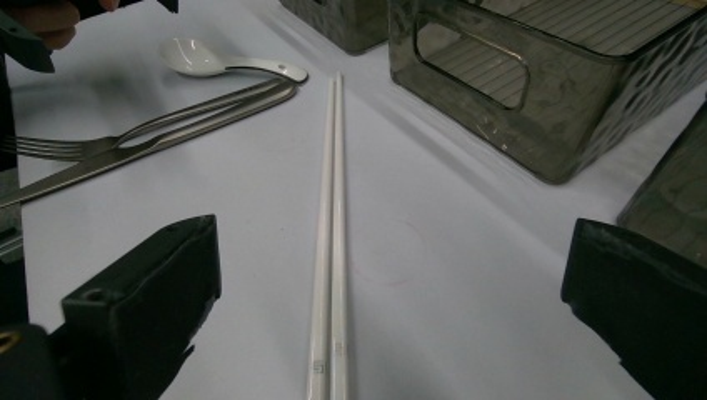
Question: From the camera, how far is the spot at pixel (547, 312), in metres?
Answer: 0.156 m.

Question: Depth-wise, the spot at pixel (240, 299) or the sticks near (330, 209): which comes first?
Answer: The spot at pixel (240, 299).

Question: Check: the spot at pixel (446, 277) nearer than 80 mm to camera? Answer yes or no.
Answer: No.

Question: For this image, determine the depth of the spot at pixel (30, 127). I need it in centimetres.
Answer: 29.5 cm.

